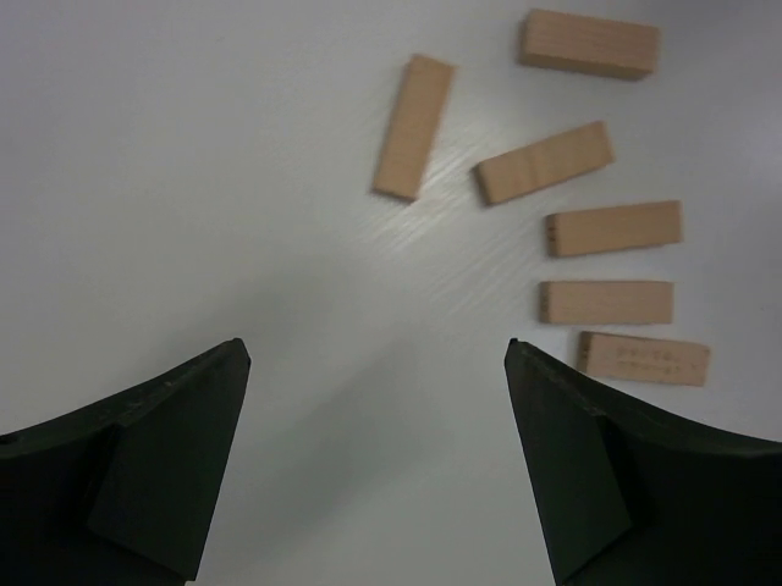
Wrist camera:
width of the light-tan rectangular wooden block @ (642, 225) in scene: 24 millimeters
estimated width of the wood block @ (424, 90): 25 millimeters
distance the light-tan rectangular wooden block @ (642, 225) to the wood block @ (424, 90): 145 millimeters
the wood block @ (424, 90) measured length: 76 millimeters
